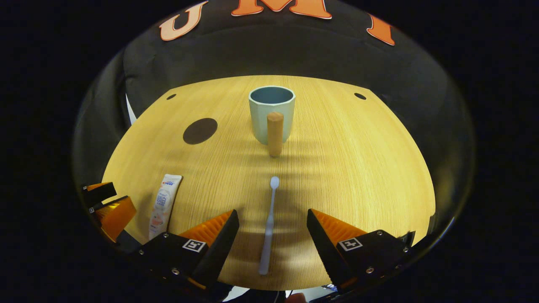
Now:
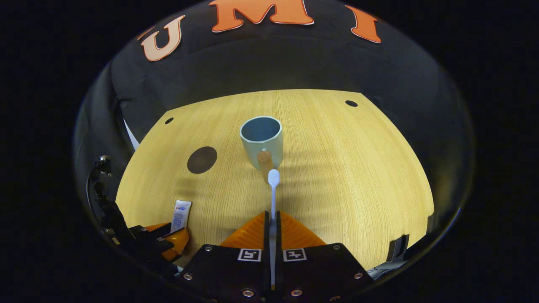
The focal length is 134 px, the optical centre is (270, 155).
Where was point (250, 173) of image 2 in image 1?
[252, 145]
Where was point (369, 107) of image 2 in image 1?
[378, 103]
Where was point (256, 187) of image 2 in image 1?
[257, 162]
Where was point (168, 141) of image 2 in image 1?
[167, 115]
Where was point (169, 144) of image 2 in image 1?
[168, 118]
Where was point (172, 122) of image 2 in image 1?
[173, 98]
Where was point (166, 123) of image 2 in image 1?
[167, 98]
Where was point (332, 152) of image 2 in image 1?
[342, 134]
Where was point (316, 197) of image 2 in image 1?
[325, 178]
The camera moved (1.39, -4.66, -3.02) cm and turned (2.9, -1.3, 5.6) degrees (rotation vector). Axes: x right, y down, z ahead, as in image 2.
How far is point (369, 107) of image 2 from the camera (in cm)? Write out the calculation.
In image 1: (378, 103)
Lens distortion: too large to triangulate
Depth ~ 43.1 cm
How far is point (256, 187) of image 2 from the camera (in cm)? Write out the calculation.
In image 1: (257, 162)
Lens distortion: too large to triangulate
Depth ~ 26.1 cm
